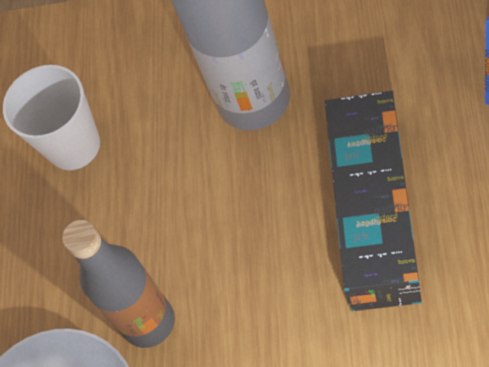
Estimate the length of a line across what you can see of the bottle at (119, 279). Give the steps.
True size: about 5.8 cm
Opposite edges: (93, 303), (139, 262)
Size in the image = sqrt((139 - 93)^2 + (303 - 262)^2) = 62 px
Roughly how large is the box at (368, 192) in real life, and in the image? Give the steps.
True size: about 22.5 cm
Opposite edges: (355, 96), (384, 306)
Size in the image = sqrt((384 - 355)^2 + (306 - 96)^2) = 212 px
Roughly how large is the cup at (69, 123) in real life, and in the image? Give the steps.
True size: about 12.4 cm
Opposite edges: (16, 79), (99, 148)
Size in the image = sqrt((99 - 16)^2 + (148 - 79)^2) = 108 px
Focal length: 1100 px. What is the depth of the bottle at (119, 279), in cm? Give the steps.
Depth = focal length * true size / size in the image = 1100 * 5.8 / 62 = 102.9 cm
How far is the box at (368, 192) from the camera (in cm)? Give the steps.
Depth = focal length * true size / size in the image = 1100 * 22.5 / 212 = 116.7 cm
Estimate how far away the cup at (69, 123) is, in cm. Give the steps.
Depth = focal length * true size / size in the image = 1100 * 12.4 / 108 = 126.3 cm
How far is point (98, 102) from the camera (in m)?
1.311
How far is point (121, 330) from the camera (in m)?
1.119
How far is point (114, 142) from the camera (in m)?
1.282
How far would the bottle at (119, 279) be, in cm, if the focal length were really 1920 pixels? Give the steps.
Depth = focal length * true size / size in the image = 1920 * 5.8 / 62 = 179.6 cm
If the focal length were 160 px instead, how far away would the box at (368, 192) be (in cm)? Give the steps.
Depth = focal length * true size / size in the image = 160 * 22.5 / 212 = 17.0 cm
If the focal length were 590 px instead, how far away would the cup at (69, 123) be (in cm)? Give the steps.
Depth = focal length * true size / size in the image = 590 * 12.4 / 108 = 67.7 cm
